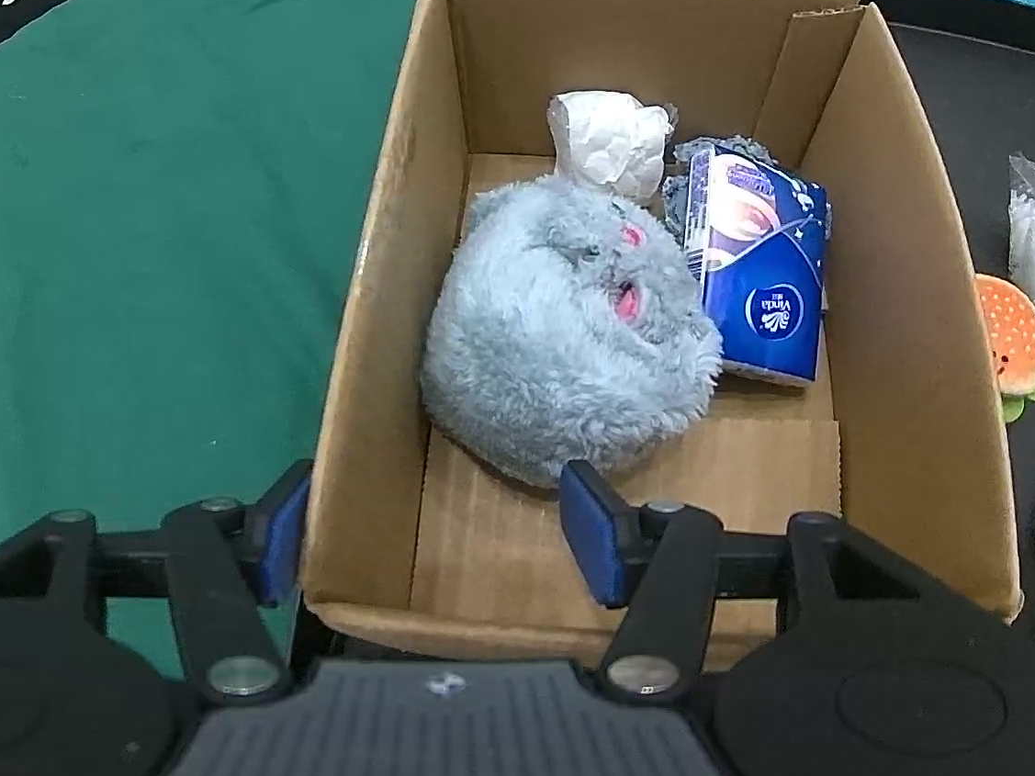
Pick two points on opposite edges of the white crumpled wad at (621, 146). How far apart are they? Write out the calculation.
True size ≈ 4.0 cm
Opposite edges: (549, 126), (663, 158)
Size in the image = √((663 - 549)² + (158 - 126)²) = 118 px
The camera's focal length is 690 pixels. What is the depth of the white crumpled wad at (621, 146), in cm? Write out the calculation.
Depth = focal length × true size / size in the image = 690 × 4.0 / 118 = 23.4 cm
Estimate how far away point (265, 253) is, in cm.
27.8
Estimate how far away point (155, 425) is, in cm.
24.8
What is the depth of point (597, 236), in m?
0.179
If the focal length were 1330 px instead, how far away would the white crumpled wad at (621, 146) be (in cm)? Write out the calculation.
Depth = focal length × true size / size in the image = 1330 × 4.0 / 118 = 45.1 cm
